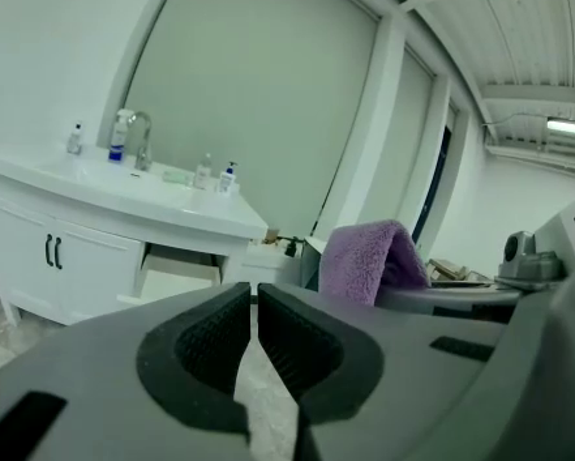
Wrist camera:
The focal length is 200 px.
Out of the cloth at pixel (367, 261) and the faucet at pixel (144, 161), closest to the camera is the cloth.
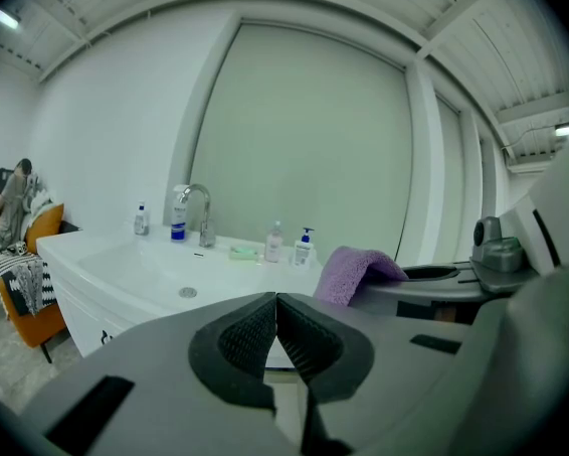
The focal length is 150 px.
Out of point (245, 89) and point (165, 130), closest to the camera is point (165, 130).
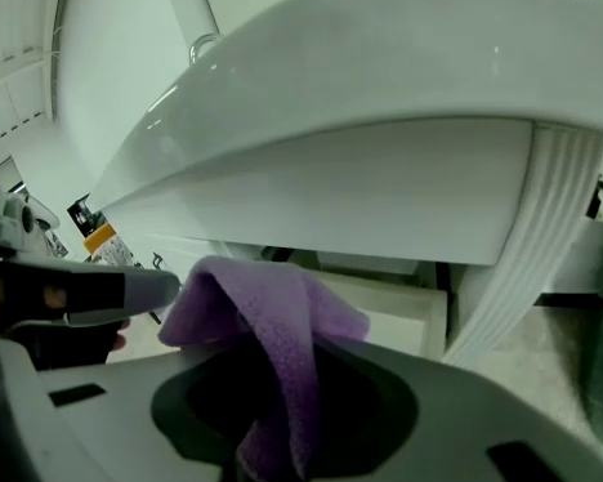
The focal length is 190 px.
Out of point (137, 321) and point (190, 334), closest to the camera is point (190, 334).
